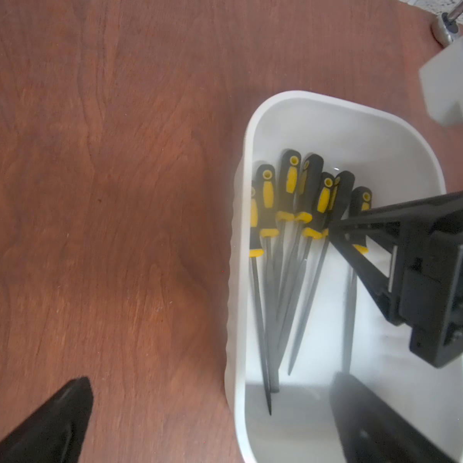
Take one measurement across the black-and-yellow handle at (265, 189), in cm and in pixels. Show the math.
Actual span ~ 6.3 cm
Endpoints: (264, 164), (269, 236)
Span in pixels = sqrt((269 - 264)**2 + (236 - 164)**2) = 72 px
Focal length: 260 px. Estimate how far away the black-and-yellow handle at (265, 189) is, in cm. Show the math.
Depth = focal length * actual span / span in pixels = 260 * 6.3 / 72 = 22.8 cm
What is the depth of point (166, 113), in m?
0.240
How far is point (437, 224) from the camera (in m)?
0.125
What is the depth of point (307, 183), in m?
0.236
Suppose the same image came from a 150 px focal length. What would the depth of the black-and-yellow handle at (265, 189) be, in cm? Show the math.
Depth = focal length * actual span / span in pixels = 150 * 6.3 / 72 = 13.1 cm
